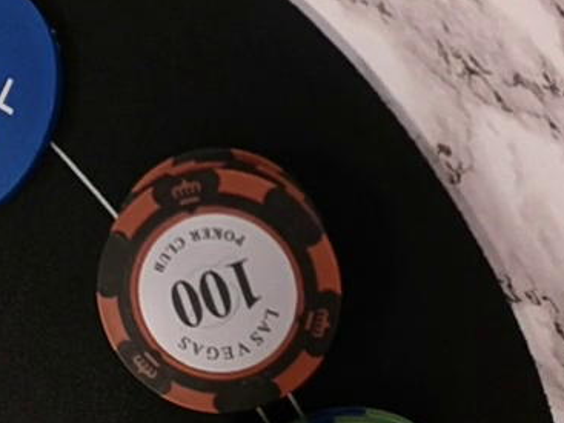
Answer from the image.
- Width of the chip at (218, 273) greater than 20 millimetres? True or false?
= true
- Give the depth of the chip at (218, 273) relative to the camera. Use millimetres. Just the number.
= 81
